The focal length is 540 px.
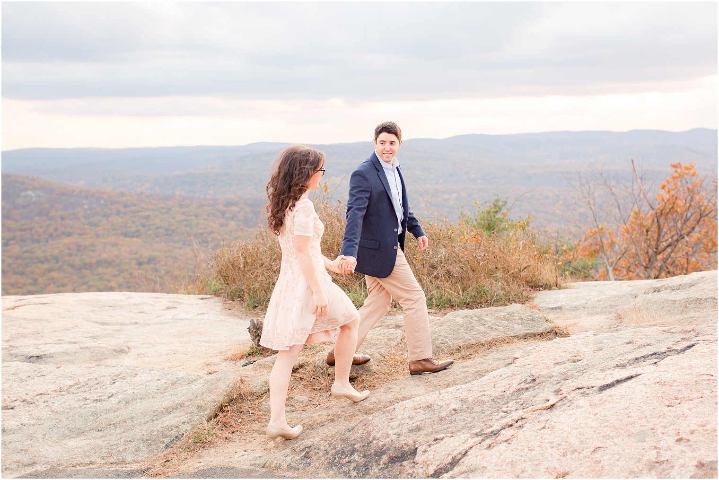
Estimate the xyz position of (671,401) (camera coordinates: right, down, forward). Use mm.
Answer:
(1451, 750, 2502)

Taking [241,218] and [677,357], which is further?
[241,218]

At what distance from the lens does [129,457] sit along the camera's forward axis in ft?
11.3

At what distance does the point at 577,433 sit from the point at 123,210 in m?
64.8

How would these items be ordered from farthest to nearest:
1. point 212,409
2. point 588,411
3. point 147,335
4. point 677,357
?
point 147,335, point 212,409, point 677,357, point 588,411

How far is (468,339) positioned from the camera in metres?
4.64

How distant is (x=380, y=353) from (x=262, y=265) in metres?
3.62

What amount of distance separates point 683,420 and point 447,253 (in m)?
4.41

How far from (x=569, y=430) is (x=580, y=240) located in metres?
13.7

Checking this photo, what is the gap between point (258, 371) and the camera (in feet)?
15.1

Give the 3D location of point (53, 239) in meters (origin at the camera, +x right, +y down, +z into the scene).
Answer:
(-32.59, -0.05, 57.22)

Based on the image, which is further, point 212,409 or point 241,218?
point 241,218

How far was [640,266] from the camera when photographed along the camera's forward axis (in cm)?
1406

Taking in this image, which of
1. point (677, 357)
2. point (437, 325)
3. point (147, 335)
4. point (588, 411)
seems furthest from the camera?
point (147, 335)

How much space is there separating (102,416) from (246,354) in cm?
146

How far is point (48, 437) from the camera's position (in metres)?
3.86

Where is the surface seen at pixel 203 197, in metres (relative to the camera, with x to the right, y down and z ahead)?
(-17.33, -4.68, 59.81)

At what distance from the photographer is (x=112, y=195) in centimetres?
6550

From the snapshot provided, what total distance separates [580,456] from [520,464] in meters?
0.25

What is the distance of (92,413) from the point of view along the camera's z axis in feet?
13.7

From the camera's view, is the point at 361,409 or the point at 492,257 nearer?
the point at 361,409

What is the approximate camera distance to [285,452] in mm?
3088

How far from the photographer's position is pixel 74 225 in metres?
60.3
